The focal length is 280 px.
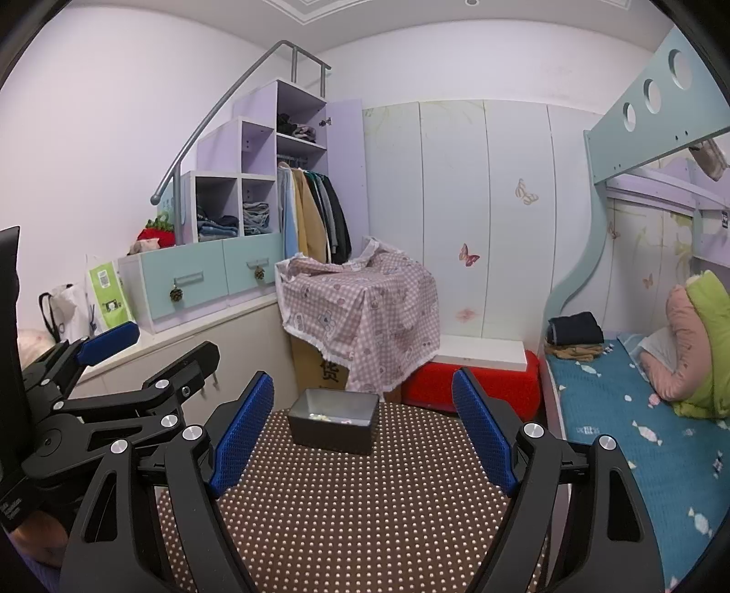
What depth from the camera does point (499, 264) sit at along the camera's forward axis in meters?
1.47

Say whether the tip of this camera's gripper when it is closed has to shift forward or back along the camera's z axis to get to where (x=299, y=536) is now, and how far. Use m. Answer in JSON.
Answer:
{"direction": "forward", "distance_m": 0.137}

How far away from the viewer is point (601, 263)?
3.799ft

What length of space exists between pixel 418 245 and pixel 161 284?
138.3cm

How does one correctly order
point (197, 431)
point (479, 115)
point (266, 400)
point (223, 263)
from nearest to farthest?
point (197, 431)
point (266, 400)
point (223, 263)
point (479, 115)

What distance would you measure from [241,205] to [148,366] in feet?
2.55

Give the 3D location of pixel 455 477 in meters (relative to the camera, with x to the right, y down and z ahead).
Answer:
(0.145, 0.264, 0.353)

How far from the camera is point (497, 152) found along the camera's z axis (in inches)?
50.95

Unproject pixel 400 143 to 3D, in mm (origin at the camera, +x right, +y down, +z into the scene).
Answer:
(253, -987, 1528)

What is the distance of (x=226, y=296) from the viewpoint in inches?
43.73

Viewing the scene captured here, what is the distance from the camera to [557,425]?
0.80 metres

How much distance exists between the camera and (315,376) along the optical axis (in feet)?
4.33

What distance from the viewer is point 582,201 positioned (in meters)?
1.13

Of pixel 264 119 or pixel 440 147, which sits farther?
pixel 440 147

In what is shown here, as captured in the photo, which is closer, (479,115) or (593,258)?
(593,258)

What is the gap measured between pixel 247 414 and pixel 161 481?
42 mm

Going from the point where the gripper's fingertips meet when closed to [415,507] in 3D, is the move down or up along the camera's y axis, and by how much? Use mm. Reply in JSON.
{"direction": "down", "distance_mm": 242}

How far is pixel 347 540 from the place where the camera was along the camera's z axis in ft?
0.86

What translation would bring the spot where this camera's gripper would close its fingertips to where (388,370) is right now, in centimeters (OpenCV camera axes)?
(12.5, 24.8, 106.8)

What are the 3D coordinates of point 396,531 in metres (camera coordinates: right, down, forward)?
(0.047, 0.290, 0.273)

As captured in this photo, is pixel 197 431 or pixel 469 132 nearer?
pixel 197 431

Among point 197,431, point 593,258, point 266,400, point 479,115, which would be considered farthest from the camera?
point 479,115

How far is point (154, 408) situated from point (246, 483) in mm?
360

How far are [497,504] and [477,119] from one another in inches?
69.05

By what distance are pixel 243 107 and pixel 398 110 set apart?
0.95 m

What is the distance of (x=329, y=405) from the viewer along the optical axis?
20.35 inches

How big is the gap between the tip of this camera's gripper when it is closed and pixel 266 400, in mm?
45
